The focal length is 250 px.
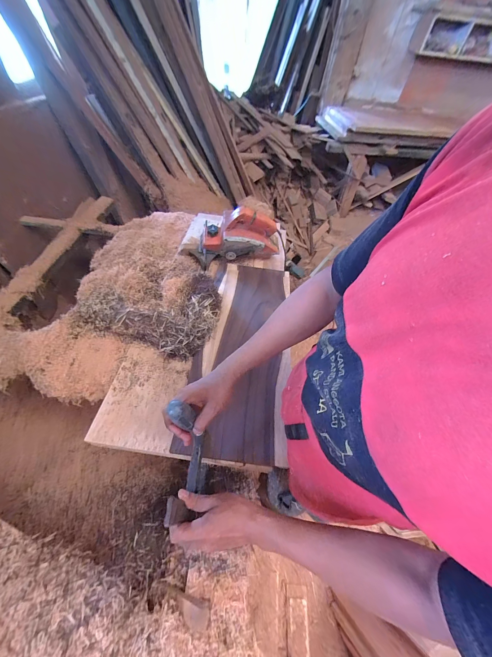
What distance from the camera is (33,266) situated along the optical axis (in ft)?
3.41

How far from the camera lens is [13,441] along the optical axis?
4.039 feet

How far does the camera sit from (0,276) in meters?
1.21

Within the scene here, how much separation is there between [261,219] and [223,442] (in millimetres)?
686

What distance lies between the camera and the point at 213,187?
2204 millimetres

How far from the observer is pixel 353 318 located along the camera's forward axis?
27.3 cm

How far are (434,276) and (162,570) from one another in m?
0.79

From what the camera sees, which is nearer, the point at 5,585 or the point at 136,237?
the point at 5,585

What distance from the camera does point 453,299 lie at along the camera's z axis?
17.5 centimetres

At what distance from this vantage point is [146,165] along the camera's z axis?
179.6 cm

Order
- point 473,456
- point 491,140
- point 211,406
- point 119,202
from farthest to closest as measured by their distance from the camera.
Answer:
point 119,202 > point 211,406 > point 491,140 > point 473,456

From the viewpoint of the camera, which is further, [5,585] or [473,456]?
[5,585]

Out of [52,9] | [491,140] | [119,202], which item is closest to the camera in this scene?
[491,140]

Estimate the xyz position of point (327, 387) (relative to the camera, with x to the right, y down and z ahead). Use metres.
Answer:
(0.101, 0.073, 0.312)

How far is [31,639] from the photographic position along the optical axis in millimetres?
437

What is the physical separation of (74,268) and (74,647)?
1.52m

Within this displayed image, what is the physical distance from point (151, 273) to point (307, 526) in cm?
82.8

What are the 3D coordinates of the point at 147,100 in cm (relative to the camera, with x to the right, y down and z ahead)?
(-65.5, -150.4, 166.6)

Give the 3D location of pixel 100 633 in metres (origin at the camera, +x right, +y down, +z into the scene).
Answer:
(-0.256, 0.535, 0.442)

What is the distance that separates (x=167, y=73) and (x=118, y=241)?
161.3 cm

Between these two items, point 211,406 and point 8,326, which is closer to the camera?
point 211,406

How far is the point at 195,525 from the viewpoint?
1.239ft

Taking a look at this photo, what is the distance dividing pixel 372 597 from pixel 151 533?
541 mm
